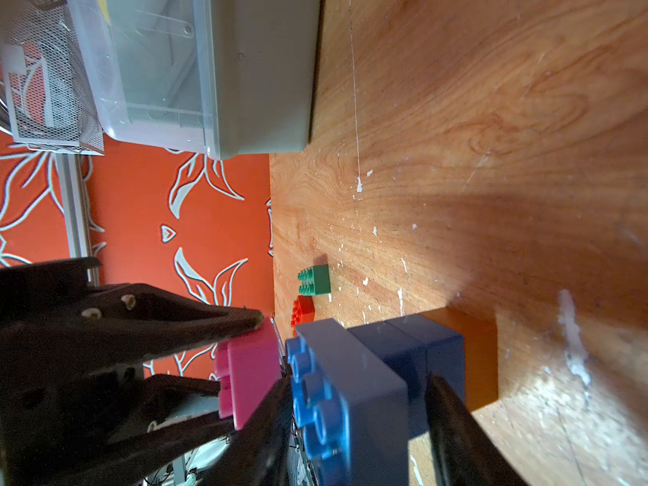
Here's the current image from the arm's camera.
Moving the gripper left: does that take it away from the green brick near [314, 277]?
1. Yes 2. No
2.
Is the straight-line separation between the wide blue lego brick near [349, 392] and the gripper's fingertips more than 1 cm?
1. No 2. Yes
2.
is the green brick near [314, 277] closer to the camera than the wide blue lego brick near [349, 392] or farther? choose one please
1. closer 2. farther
2.
